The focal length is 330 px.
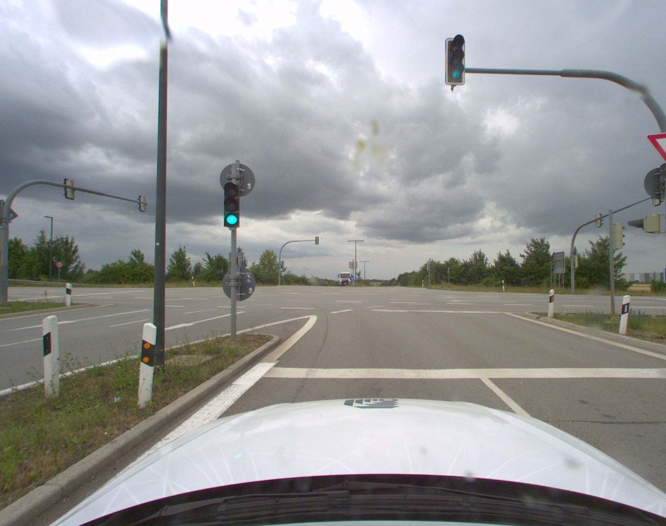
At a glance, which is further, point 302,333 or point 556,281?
point 556,281

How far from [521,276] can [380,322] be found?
37.8 m

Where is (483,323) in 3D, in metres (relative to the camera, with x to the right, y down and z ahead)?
(4.77, 1.88, 9.92)

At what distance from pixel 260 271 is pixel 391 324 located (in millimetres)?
39767

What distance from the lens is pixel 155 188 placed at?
430 cm

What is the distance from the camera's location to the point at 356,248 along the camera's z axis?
161 ft

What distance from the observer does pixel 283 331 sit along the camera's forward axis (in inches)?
350

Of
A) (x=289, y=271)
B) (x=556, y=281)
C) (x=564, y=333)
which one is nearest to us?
(x=564, y=333)

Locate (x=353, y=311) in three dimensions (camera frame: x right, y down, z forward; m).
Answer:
(0.88, 1.96, 13.34)

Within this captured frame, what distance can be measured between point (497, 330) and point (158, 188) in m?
8.34

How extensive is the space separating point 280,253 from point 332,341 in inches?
1516

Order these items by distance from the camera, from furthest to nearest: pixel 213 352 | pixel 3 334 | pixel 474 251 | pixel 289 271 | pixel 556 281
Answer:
pixel 289 271 > pixel 474 251 > pixel 556 281 > pixel 3 334 > pixel 213 352

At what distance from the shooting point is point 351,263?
4398 centimetres

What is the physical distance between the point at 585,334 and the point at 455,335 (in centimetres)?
330

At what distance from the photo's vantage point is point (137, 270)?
42.6 metres

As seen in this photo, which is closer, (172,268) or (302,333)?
(302,333)

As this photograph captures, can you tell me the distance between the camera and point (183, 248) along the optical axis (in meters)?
47.1

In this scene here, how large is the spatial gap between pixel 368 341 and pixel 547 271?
1532 inches

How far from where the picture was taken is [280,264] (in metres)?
52.1

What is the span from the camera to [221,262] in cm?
4787

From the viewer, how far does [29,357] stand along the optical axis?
6.81 m

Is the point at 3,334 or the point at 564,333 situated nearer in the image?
the point at 564,333

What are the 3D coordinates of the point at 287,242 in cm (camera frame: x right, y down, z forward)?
(-581, -266, 4538)
